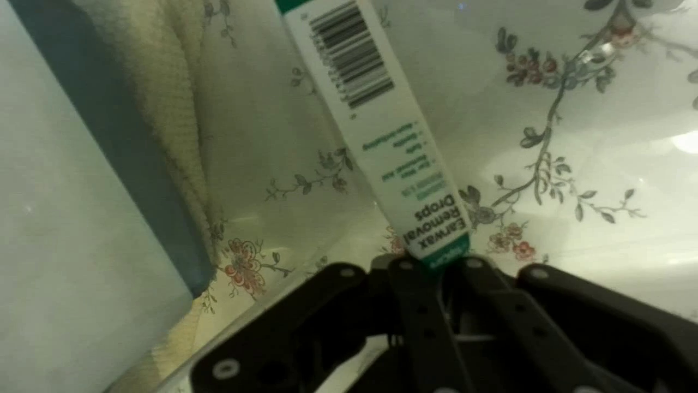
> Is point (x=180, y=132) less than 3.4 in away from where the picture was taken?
nope
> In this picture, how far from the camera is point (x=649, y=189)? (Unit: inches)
~6.4 in
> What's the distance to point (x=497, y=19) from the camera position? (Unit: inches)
~6.2 in
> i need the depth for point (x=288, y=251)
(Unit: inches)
~9.0 in
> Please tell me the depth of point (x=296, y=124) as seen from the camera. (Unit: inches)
~7.9 in
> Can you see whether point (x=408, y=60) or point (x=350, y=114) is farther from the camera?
point (x=408, y=60)
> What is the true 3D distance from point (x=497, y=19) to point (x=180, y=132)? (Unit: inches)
~5.9 in
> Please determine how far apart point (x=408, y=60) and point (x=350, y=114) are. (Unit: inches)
~2.9 in
